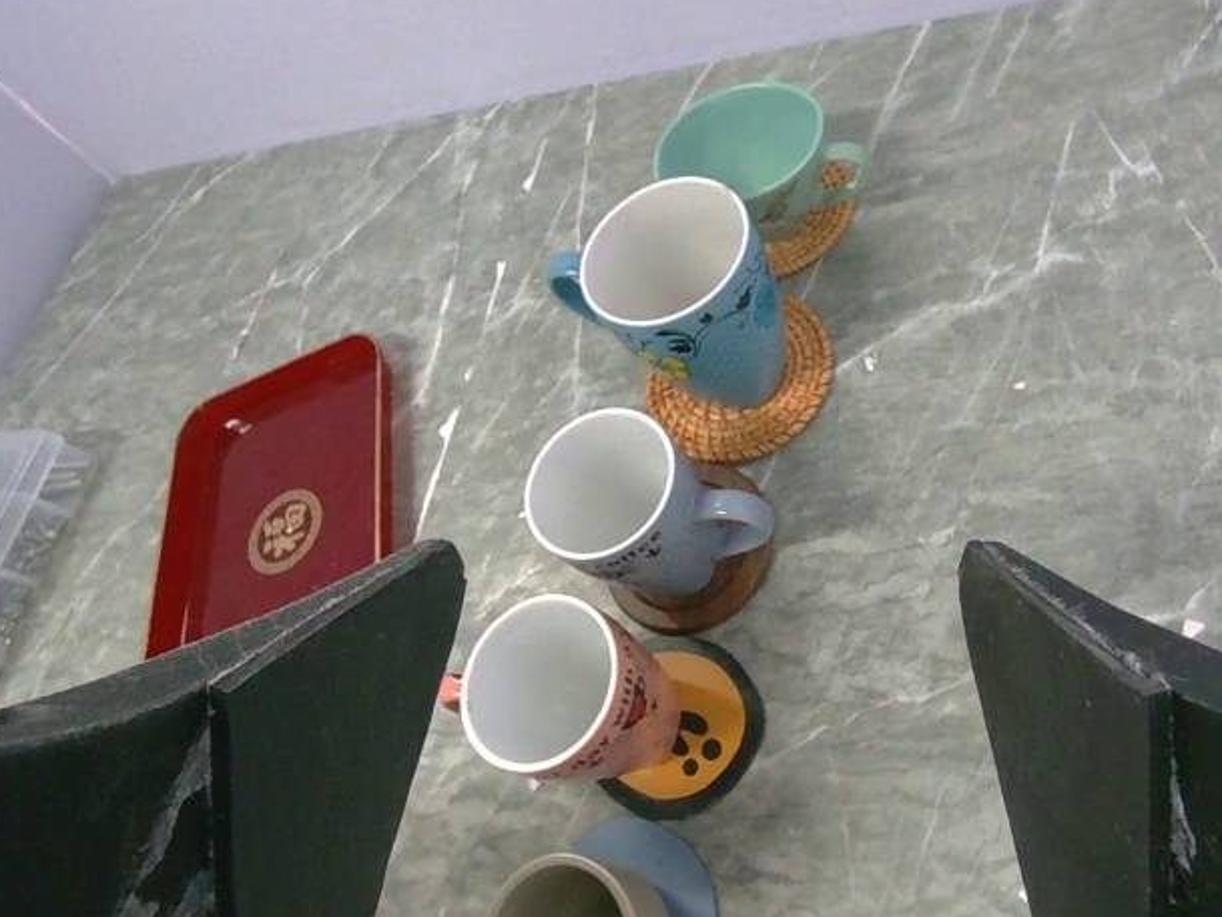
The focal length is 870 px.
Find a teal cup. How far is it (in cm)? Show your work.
Position in the image: (747, 141)
Edges: (684, 108), (847, 199)
Apparent size = sqrt((847 - 684)**2 + (199 - 108)**2) = 187 px
True size ~ 10.5 cm
Distance from the camera = focal length * true size / apparent size = 870 * 10.5 / 187 = 48.9 cm
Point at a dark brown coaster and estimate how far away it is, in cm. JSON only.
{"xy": [675, 615], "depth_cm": 42.1}
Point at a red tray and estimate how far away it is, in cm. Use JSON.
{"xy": [279, 522], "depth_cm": 54.7}
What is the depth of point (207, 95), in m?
0.734
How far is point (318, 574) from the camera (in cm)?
51.5
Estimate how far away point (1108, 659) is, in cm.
9.0
